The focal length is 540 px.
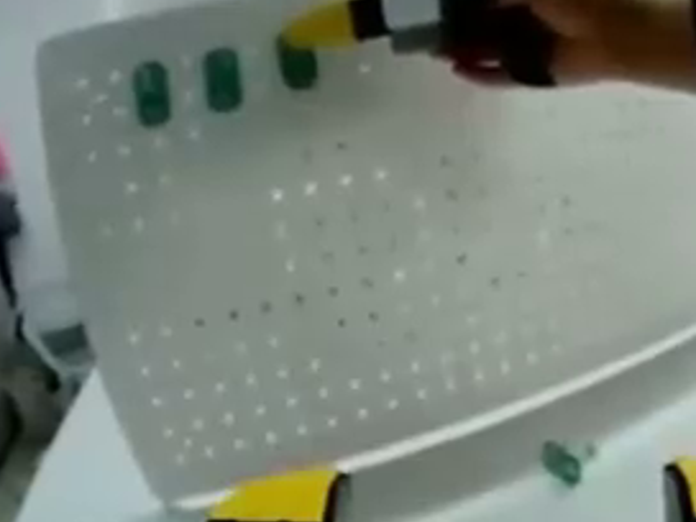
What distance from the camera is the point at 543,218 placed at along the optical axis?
428 millimetres

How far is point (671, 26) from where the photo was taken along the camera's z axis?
243mm

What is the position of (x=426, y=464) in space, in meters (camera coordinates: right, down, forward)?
(0.056, 0.165, 0.419)

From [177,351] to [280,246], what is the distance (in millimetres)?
110

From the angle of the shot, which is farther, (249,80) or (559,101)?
(559,101)

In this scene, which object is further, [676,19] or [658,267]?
[658,267]

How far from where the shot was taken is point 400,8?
0.285 metres

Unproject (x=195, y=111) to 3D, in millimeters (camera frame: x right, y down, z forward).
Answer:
(-109, -99, 359)

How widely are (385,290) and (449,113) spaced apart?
0.141 meters

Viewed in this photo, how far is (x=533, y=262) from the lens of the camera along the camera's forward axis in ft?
1.420

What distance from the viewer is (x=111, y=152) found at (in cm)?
35.2

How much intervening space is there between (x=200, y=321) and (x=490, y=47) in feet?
0.909

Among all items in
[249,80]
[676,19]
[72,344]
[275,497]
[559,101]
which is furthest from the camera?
[72,344]

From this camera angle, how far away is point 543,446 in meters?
0.374

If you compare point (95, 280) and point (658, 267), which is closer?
point (95, 280)

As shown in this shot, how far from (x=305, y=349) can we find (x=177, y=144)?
17.4cm

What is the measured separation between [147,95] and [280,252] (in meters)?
0.146

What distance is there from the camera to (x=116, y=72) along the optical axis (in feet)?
1.120

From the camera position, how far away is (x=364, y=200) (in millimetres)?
394

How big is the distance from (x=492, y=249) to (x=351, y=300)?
120mm

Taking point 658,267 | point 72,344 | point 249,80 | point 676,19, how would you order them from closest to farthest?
1. point 676,19
2. point 249,80
3. point 658,267
4. point 72,344

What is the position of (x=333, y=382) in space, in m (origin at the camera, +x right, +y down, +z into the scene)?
(-0.014, 0.093, 0.418)

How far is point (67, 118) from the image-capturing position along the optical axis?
34.1 cm
